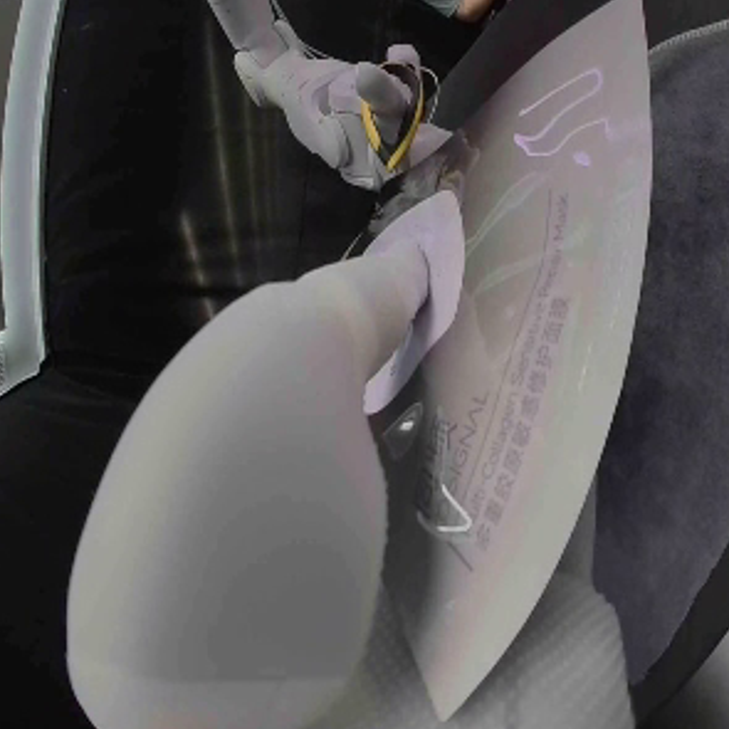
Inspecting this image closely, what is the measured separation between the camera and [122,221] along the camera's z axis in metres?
1.084

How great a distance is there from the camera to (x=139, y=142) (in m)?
0.985

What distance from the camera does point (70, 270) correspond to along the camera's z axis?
109.5cm

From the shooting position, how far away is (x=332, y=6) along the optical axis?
0.835 metres

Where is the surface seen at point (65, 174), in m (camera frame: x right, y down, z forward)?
(-1.201, -0.633, 0.935)

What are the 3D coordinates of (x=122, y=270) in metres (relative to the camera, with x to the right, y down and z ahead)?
(-1.009, -0.321, 1.155)

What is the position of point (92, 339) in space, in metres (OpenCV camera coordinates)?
(-1.247, -0.094, 1.225)

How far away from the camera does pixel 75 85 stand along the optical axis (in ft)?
2.672

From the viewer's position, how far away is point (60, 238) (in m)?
1.032

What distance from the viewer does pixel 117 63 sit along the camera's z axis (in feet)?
2.748

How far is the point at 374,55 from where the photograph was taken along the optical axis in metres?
0.877

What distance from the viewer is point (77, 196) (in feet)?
3.237
